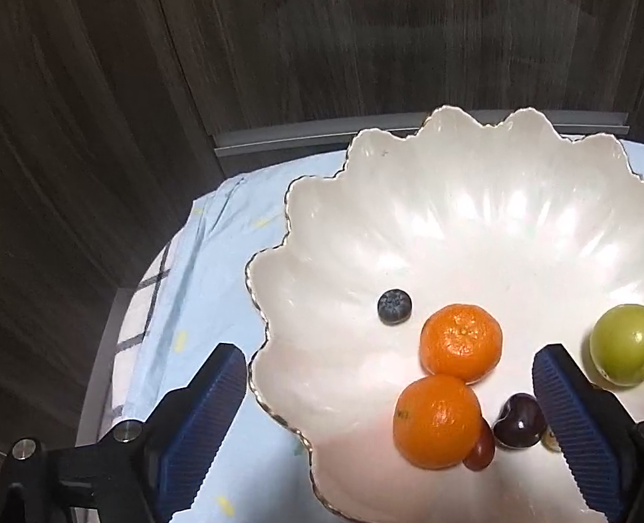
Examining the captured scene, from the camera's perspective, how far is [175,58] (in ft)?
1.404

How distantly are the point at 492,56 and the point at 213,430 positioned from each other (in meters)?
0.461

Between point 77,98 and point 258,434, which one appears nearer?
point 258,434

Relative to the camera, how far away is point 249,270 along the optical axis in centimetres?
21.0

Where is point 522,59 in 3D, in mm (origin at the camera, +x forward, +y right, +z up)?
(387, 225, 234)

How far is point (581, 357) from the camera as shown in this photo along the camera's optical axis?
207 millimetres

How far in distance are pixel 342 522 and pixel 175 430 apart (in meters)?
0.153

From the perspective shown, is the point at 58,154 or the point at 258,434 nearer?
the point at 258,434

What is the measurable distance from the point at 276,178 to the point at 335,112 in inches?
6.94

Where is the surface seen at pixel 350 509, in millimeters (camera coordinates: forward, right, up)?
(139, 7, -97)

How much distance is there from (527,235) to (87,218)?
2.364 ft

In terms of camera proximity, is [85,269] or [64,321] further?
[85,269]

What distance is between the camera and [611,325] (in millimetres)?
177

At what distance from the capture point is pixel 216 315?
0.278 meters

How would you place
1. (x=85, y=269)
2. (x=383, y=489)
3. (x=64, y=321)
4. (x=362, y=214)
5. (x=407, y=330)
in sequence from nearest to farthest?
(x=383, y=489)
(x=407, y=330)
(x=362, y=214)
(x=64, y=321)
(x=85, y=269)

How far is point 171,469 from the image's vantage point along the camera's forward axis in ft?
0.238

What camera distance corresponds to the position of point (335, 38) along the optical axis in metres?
0.401

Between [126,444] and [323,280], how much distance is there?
0.587ft

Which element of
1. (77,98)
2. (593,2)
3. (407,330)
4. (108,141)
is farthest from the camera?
(108,141)

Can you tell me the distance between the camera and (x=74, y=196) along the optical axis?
2.064 ft

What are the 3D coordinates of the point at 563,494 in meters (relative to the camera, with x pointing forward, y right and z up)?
(0.157, 0.117, -0.123)

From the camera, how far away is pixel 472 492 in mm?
173

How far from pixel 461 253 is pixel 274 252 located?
0.426ft
